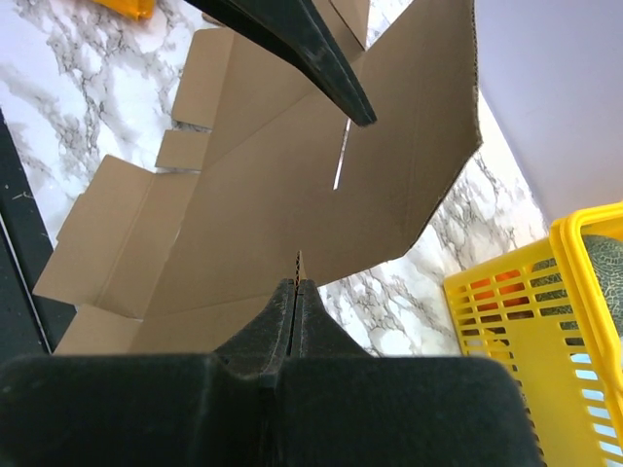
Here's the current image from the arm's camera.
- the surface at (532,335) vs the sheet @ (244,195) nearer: the sheet @ (244,195)
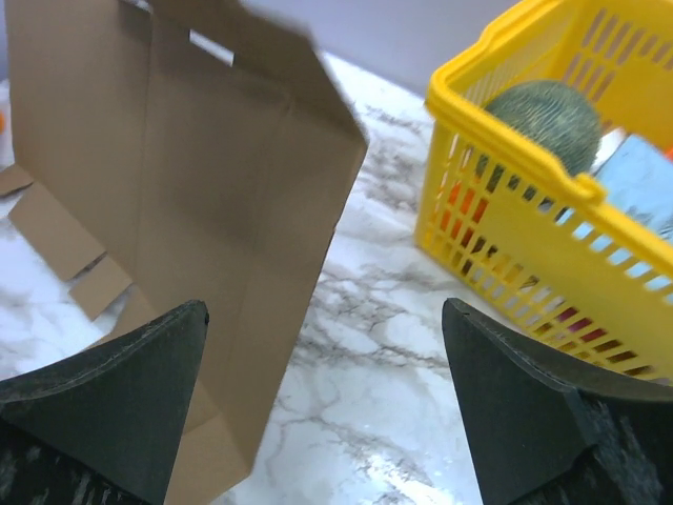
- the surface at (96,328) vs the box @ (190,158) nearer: the box @ (190,158)
